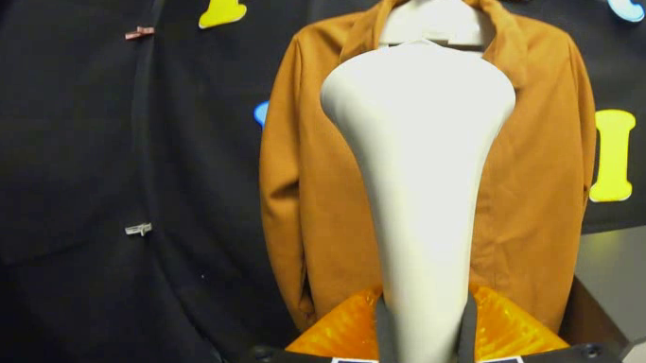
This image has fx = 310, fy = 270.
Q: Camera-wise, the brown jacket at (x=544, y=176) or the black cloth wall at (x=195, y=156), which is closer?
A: The brown jacket
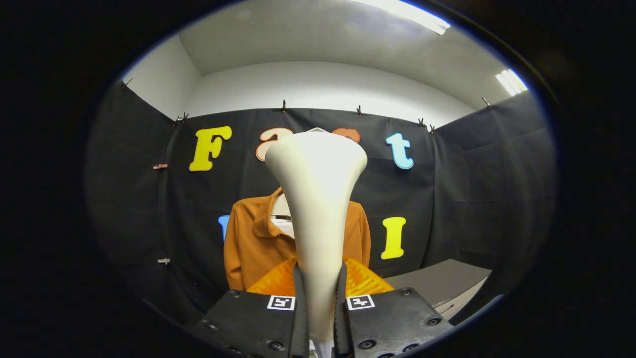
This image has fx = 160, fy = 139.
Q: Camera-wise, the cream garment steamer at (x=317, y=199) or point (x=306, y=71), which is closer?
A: The cream garment steamer at (x=317, y=199)
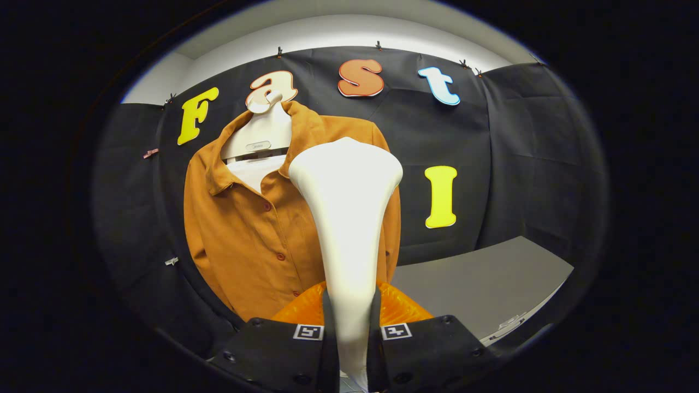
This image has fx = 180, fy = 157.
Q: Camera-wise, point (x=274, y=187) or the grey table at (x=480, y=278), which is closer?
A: Point (x=274, y=187)
